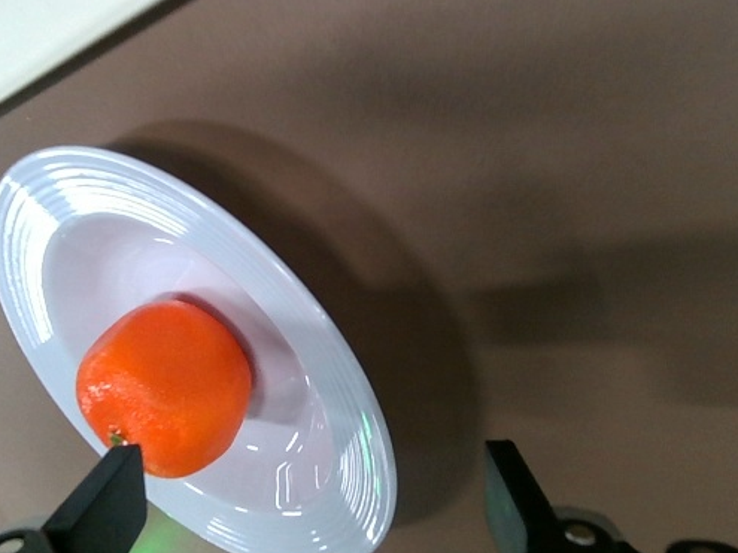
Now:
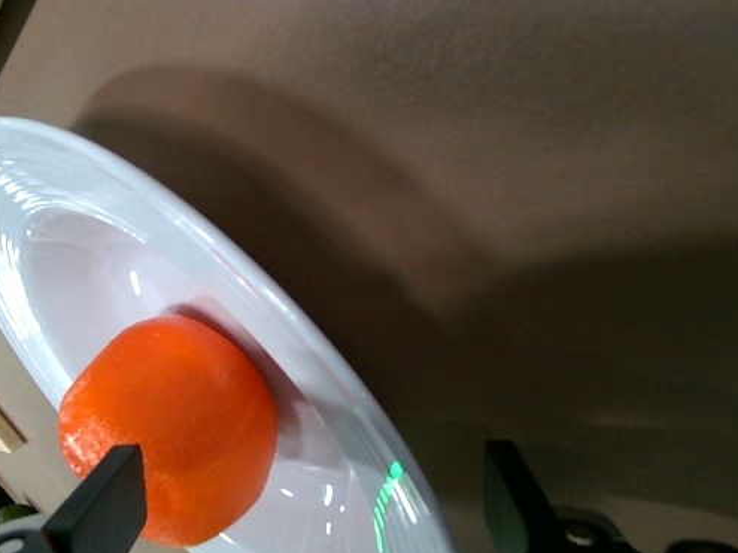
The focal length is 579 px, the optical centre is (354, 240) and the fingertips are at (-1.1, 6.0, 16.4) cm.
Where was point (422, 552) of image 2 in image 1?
[372, 478]
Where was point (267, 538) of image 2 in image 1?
[223, 482]
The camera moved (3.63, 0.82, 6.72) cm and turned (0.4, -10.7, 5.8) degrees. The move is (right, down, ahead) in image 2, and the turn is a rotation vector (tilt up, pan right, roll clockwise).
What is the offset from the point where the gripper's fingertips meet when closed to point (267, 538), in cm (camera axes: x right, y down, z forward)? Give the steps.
Same point in image 1: (223, 482)
Lens distortion: small
Without the rotation = (223, 482) rotated by (-0.4, 10.7, -5.8) degrees = (358, 488)
Disparity in x = 358 - 267 = 91 px
Pixels from centre = 358 - 354 = 4 px
Depth = (focal length · move right - pixels from centre · move ahead) / disparity = (579 · 3.63 - 4 · 6.72) / 91 = (2101.77 - 26.88) / 91 = 2074.89 / 91 = 22.8 cm
Right of the camera = (x - centre x) · depth / focal length = (267 - 354) · 22.8 / 579 = -3.4 cm
Down from the camera = (y - centre y) · depth / focal length = (538 - 240) · 22.8 / 579 = 11.7 cm
Offset = (right, down, depth) - fingertips = (-3.4, 11.7, 22.8) - (-1.1, 6.0, 16.4) = (-2.3, 5.7, 6.4) cm
If I closed now, would that point be between the fingertips? no
